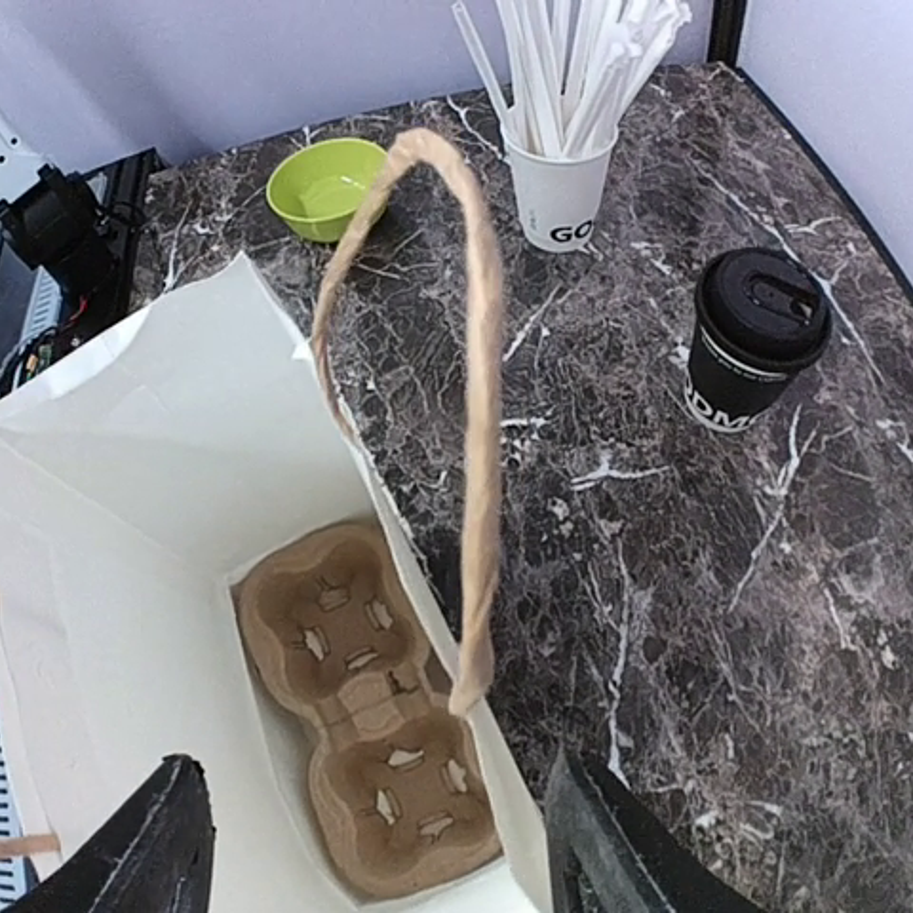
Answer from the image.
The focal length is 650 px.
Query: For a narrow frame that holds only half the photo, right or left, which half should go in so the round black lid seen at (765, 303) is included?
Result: right
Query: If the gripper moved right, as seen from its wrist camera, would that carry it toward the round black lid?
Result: yes
